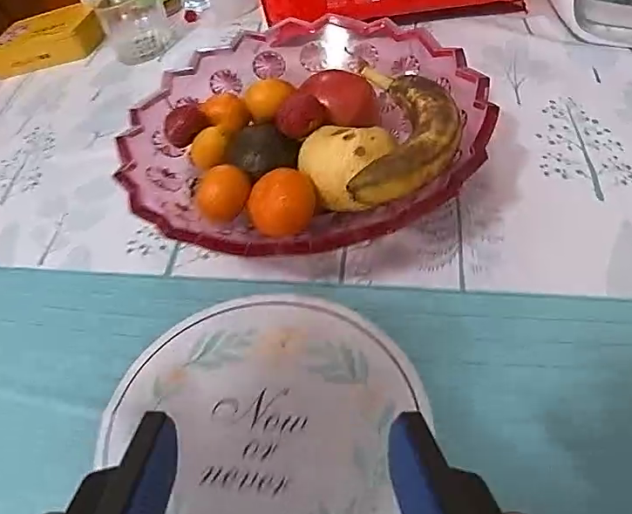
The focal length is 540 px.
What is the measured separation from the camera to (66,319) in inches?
14.62

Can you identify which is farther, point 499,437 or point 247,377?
point 247,377

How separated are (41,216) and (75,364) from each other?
0.587 ft

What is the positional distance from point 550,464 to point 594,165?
25.0 cm

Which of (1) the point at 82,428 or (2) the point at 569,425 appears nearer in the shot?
(2) the point at 569,425

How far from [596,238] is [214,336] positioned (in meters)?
0.279

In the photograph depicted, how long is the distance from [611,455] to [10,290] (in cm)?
46.2

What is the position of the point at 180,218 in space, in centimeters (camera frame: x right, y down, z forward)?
(-8.9, -2.6, 34.1)

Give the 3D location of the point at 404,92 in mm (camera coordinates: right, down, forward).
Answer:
(65, -119, 372)

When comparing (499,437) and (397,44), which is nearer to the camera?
(499,437)

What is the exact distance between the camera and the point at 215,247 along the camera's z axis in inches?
11.85

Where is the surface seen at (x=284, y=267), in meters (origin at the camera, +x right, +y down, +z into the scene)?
(-0.022, 0.007, 0.372)

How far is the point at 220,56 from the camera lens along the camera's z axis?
45.3 centimetres

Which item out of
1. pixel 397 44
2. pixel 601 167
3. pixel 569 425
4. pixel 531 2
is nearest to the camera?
pixel 569 425

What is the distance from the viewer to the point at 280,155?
371mm

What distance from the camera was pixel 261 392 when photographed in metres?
0.315

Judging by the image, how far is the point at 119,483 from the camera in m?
0.090

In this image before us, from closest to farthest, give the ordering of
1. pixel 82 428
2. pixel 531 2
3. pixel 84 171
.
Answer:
pixel 82 428
pixel 84 171
pixel 531 2

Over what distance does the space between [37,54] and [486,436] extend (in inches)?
28.62

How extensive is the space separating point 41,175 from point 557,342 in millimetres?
491

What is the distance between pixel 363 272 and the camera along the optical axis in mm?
360

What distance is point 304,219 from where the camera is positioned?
34.1cm

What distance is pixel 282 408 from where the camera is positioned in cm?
30.7
